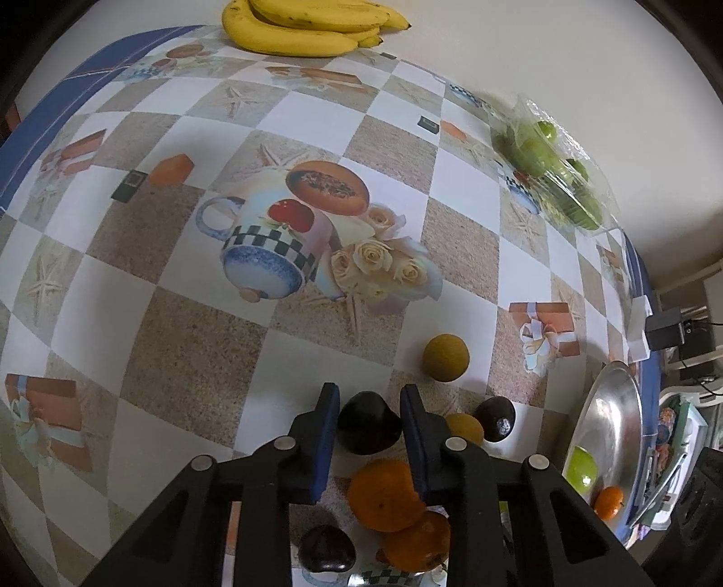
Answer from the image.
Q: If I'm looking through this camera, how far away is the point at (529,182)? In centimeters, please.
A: The point at (529,182) sits about 24.5 cm away.
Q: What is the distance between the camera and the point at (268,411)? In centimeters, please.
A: Maybe 11.9 cm.
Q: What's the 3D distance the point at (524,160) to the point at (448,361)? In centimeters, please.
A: I get 24.6 cm.
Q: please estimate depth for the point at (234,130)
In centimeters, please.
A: Estimated at 14.5 cm.
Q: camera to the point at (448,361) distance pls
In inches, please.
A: 5.3 in from the camera.
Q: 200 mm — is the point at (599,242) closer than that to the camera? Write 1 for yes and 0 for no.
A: 0
